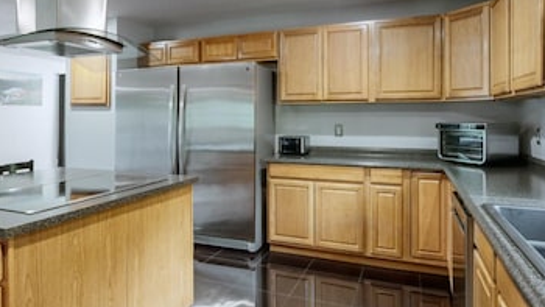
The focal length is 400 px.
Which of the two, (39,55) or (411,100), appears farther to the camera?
(39,55)

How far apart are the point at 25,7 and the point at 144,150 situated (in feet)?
6.99

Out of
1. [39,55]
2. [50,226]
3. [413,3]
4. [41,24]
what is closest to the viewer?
[50,226]

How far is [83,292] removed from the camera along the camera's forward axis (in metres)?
1.73

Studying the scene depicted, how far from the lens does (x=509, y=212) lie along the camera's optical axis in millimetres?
1829

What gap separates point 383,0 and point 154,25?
105 inches

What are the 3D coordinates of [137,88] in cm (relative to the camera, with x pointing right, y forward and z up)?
(-140, 400, 68)

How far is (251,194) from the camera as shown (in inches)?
149

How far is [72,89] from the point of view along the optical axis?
4.42 m

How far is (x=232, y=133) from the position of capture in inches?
148

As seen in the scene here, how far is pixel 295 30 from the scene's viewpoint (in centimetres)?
387

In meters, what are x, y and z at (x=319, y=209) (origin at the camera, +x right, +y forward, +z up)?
(0.40, 3.64, -0.48)

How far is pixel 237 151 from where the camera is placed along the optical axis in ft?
12.4

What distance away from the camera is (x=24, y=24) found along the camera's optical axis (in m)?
2.05

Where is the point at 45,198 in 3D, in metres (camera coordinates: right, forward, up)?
(-1.03, 1.79, -0.20)

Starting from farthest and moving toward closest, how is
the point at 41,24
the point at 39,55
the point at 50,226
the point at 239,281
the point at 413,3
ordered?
1. the point at 39,55
2. the point at 413,3
3. the point at 239,281
4. the point at 41,24
5. the point at 50,226

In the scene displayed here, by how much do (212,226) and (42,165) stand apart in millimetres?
5024

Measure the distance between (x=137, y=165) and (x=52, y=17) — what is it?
7.39 feet

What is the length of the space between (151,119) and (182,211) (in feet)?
5.96

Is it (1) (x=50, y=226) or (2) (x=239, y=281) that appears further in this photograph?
(2) (x=239, y=281)

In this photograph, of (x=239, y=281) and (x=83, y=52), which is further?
(x=239, y=281)

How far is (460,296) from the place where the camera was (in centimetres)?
223

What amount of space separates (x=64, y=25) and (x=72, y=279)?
1.27 meters
